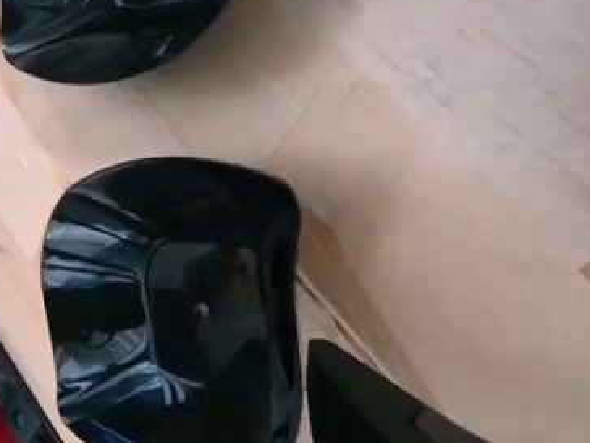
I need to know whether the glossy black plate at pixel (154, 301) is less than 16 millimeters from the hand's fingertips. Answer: Nope.
